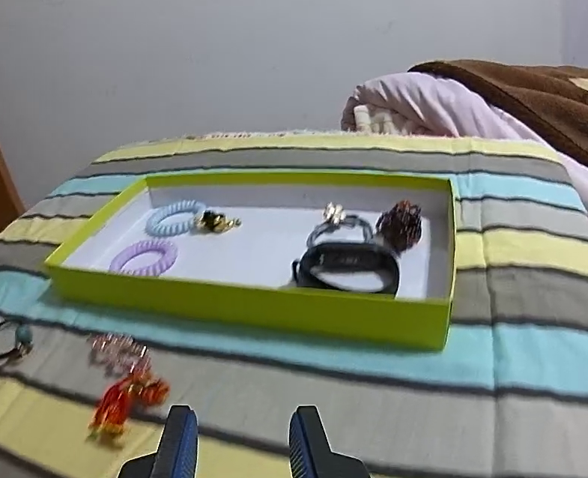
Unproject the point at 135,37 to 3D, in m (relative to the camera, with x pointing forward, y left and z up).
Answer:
(1.236, 0.452, 0.622)

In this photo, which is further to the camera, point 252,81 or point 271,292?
point 252,81

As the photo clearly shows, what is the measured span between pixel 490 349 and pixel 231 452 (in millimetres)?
149

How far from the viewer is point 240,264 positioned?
329 mm

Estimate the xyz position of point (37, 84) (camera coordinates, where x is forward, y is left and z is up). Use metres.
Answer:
(1.222, 0.773, 0.512)

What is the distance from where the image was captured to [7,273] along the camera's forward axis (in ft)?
1.21

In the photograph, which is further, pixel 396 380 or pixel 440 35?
pixel 440 35

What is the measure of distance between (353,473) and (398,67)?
1558 mm

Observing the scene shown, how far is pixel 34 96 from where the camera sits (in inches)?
48.69

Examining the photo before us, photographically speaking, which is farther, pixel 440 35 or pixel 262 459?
pixel 440 35

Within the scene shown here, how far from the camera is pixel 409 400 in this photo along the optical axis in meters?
0.21

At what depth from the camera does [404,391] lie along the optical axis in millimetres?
219

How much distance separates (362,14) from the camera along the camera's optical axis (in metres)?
1.35

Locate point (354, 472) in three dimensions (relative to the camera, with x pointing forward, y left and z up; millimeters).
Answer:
(87, -14, -48)

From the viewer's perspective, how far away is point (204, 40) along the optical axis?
129.4cm

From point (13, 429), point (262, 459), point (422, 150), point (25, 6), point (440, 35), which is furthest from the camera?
point (440, 35)

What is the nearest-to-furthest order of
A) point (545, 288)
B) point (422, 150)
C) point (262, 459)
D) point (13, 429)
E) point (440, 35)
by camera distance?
point (262, 459)
point (13, 429)
point (545, 288)
point (422, 150)
point (440, 35)

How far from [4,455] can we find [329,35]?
142.6cm

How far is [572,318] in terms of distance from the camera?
0.24 m

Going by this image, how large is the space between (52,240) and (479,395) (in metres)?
0.40

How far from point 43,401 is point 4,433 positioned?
0.105ft

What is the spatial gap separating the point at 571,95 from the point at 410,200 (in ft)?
1.70

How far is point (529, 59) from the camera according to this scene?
5.087ft
